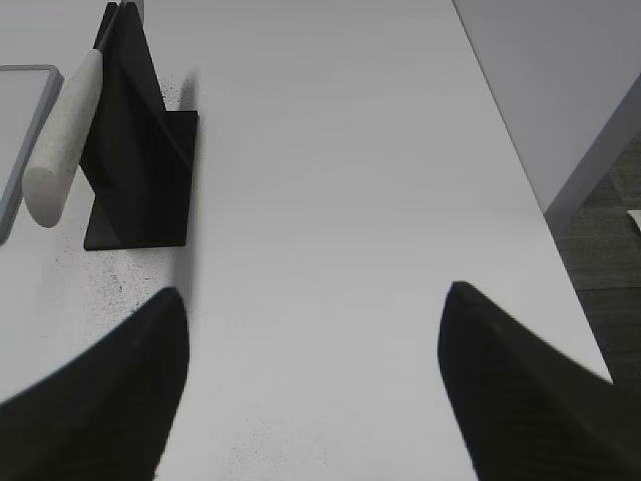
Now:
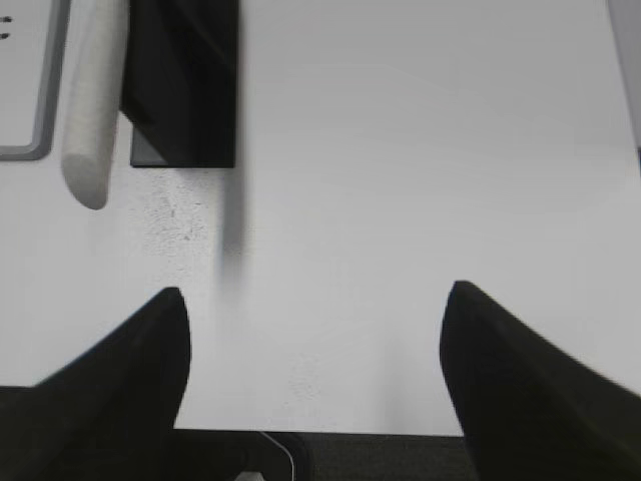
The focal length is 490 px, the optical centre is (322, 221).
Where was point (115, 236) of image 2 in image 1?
[59, 312]
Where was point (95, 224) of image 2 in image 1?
[40, 302]
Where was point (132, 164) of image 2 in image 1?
[86, 247]
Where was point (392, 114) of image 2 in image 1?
[330, 199]
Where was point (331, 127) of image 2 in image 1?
[276, 211]
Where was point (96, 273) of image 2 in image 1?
[33, 348]
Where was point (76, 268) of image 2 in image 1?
[13, 344]
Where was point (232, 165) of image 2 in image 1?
[184, 240]
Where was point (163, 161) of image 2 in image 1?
[116, 241]
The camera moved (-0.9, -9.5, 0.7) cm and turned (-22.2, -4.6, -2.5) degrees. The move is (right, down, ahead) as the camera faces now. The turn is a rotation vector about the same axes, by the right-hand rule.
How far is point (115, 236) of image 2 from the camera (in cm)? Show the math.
Same point in image 1: (59, 312)
Lens distortion: small
With the camera's turn undone = (59, 312) rotated by (22.2, 4.6, 2.5) degrees = (107, 109)
Shift in y = 109 − 236 = -127 px
Pixels from centre = 109 − 221 = -112 px
Depth = (focal length × move down − pixels from centre × move ahead) / shift = (490 × (-9.5) − (-112) × 0.7) / (-127) = (-4655 − (-78.4)) / (-127) = -4576.6 / (-127) = 36.0 cm
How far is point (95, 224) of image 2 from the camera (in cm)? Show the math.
Same point in image 1: (40, 302)
Lens distortion: small
With the camera's turn undone = (40, 302) rotated by (22.2, 4.6, 2.5) degrees = (87, 99)
Shift in y = 99 − 224 = -125 px
Pixels from centre = 99 − 221 = -122 px
Depth = (focal length × move down − pixels from centre × move ahead) / shift = (490 × (-9.5) − (-122) × 0.7) / (-125) = (-4655 − (-85.4)) / (-125) = -4569.6 / (-125) = 36.6 cm
